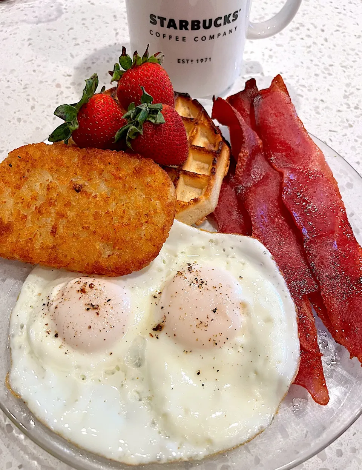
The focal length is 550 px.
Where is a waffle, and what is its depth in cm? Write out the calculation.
Location: (199, 163)
Edge pixels: (197, 224), (198, 102)
Apparent span = √((198 − 197)² + (224 − 102)²) = 122 px
Physical span ≈ 6.7 cm
Distance = focal length × physical span ÷ apparent span = 550 × 6.7 ÷ 122 = 30.2 cm
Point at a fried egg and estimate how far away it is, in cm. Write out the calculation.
Location: (158, 349)
Edge pixels: (8, 378), (295, 326)
Apparent span = √((295 − 8)² + (378 − 326)²) = 292 px
Physical span ≈ 13.2 cm
Distance = focal length × physical span ÷ apparent span = 550 × 13.2 ÷ 292 = 24.9 cm
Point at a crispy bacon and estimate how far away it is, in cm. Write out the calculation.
Location: (273, 229)
Edge pixels: (238, 95), (327, 401)
Apparent span = √((327 − 238)² + (401 − 95)²) = 319 px
Physical span ≈ 17.0 cm
Distance = focal length × physical span ÷ apparent span = 550 × 17.0 ÷ 319 = 29.3 cm
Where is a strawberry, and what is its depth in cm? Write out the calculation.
Location: (155, 131)
Edge pixels: (128, 107), (185, 159)
Apparent span = √((185 − 128)² + (159 − 107)²) = 77 px
Physical span ≈ 3.9 cm
Distance = focal length × physical span ÷ apparent span = 550 × 3.9 ÷ 77 = 27.9 cm
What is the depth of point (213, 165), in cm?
29.8
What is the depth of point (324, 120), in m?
0.37
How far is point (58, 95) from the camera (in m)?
0.39
